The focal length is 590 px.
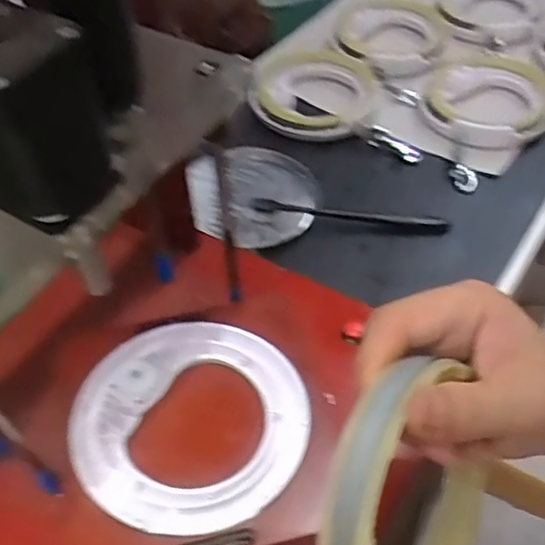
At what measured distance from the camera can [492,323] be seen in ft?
0.840

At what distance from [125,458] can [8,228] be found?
156mm

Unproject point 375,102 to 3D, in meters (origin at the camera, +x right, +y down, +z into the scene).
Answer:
(0.110, -0.177, 0.675)

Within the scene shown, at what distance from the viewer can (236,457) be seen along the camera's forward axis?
32.0cm

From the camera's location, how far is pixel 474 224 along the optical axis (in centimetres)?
55.3

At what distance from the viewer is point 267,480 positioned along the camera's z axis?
30.9 cm

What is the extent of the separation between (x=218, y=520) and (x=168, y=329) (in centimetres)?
12.6

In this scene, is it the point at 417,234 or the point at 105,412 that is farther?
the point at 417,234

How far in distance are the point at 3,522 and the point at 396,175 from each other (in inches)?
17.82

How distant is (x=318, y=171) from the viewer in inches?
23.49

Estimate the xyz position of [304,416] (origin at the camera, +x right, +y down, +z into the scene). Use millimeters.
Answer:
(19, 85, 335)

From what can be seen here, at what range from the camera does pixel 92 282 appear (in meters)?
0.279

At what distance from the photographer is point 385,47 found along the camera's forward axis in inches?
27.81

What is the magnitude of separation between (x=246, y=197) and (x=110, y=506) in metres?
0.343

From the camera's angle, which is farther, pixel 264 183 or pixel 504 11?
pixel 504 11

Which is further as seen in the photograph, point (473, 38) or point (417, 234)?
point (473, 38)

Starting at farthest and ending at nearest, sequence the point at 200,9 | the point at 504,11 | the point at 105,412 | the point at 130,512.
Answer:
the point at 504,11
the point at 200,9
the point at 105,412
the point at 130,512

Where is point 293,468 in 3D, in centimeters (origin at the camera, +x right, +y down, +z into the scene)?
(1.1, 10.8, 31.3)

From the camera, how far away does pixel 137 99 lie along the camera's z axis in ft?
0.850

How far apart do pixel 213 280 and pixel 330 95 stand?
0.333 meters

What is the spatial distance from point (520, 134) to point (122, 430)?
479 millimetres

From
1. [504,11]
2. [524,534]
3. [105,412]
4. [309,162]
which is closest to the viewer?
[105,412]

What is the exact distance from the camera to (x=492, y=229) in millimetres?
551
